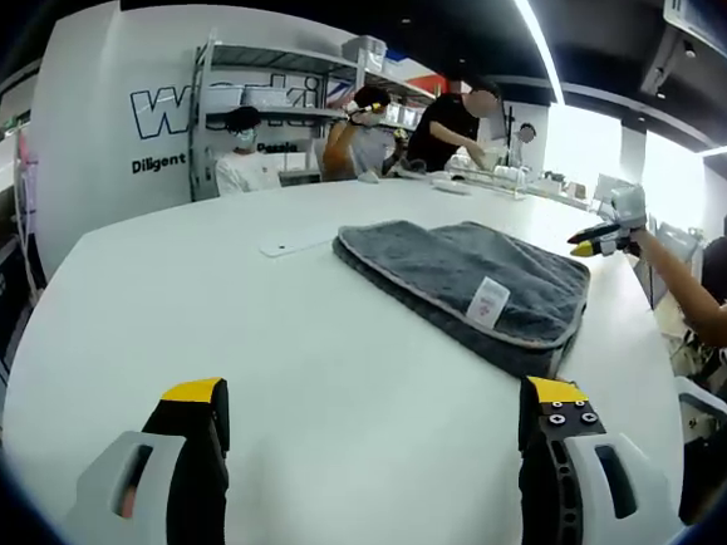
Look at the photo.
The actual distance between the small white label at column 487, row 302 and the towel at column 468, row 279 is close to 0.063 meters.
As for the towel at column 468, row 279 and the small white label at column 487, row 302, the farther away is the towel.
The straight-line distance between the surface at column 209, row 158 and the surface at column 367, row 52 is 1.934 meters.
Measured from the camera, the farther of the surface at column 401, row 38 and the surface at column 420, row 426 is the surface at column 401, row 38.
